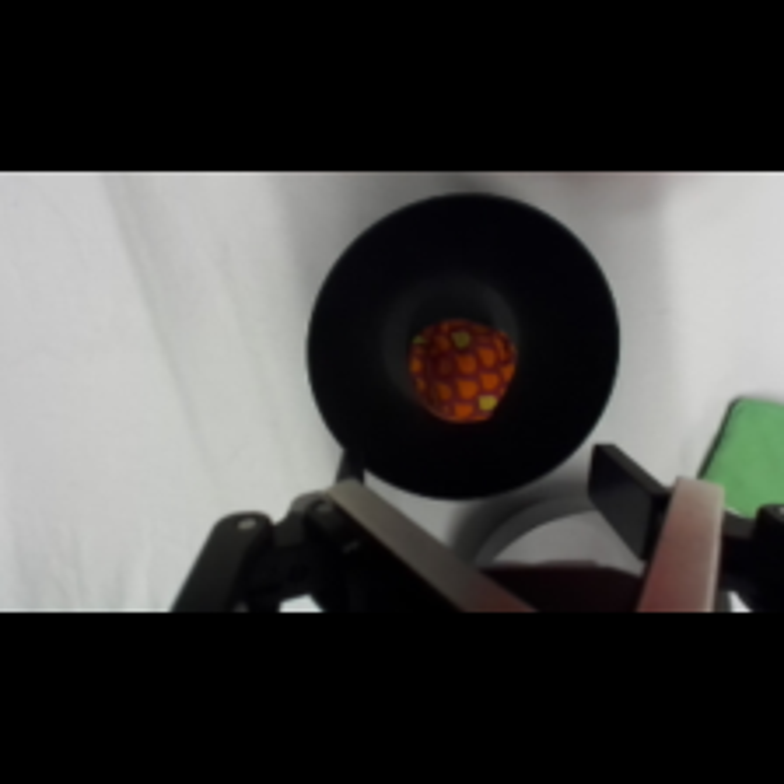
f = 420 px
what depth is the bowl at (x=351, y=358) at
I need it in cm. No need to be exact.
28 cm
I'm wondering whether the ball at (x=463, y=369) is less wide than 8.7 cm.
Yes
I need the actual distance from the ball at (x=463, y=369) to the bowl at (x=351, y=358), not the on-screen one. I need it in cm. No need to be exact.
7 cm
